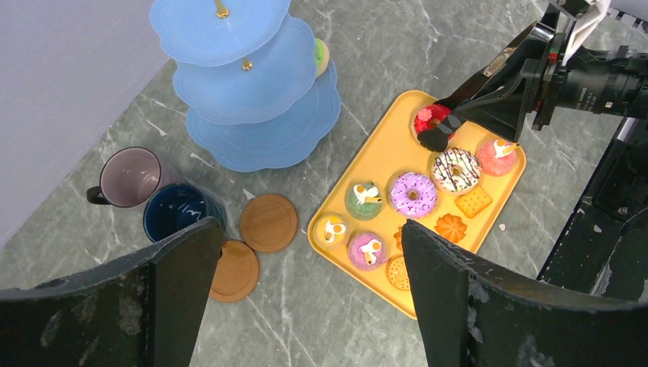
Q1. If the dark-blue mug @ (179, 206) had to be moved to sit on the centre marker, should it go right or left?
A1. right

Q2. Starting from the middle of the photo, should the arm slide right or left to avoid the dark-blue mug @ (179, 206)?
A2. right

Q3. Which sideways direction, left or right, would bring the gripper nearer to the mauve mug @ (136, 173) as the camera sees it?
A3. left

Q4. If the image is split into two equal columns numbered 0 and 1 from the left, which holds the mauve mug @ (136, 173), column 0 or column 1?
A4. column 0

